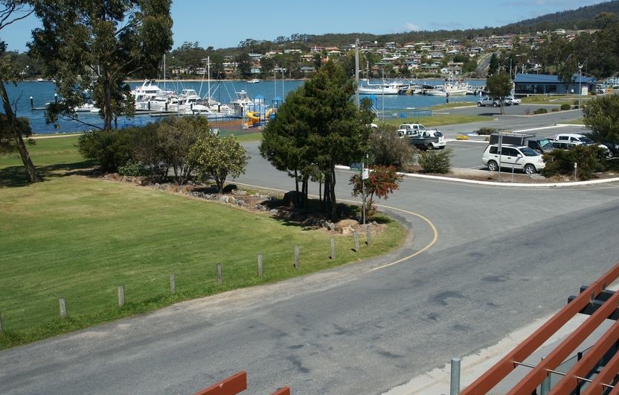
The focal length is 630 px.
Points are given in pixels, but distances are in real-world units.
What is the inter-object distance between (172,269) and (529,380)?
15583 mm

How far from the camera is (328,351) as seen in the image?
13.2 meters

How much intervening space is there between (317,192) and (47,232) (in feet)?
43.7

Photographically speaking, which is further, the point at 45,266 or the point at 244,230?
the point at 244,230

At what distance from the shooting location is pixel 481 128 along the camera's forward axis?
61.3 m

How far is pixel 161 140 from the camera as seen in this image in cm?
3663

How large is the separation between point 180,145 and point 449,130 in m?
36.2

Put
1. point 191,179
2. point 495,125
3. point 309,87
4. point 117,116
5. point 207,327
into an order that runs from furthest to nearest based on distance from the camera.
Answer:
point 495,125 > point 117,116 > point 191,179 > point 309,87 > point 207,327

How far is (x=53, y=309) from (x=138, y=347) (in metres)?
4.27

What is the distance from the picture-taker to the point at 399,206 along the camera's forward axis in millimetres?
29156

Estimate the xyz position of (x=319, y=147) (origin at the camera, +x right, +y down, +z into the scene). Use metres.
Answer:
(0.39, -1.94, 24.63)

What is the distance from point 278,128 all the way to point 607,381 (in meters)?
22.3

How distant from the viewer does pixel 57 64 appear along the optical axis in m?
41.9

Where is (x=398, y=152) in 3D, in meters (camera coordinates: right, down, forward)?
(5.56, -2.82, 39.29)

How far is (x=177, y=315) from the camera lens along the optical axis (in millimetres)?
15992

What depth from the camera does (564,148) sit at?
41.7 metres

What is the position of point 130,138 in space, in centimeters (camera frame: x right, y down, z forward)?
(-1188, -393, 4214)

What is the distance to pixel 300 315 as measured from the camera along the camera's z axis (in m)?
15.6

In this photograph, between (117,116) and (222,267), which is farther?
(117,116)

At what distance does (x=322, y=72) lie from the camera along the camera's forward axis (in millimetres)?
24686

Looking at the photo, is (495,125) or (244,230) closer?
(244,230)

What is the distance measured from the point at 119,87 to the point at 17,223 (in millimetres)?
21254

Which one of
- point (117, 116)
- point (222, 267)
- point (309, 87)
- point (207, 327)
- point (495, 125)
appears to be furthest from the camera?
point (495, 125)
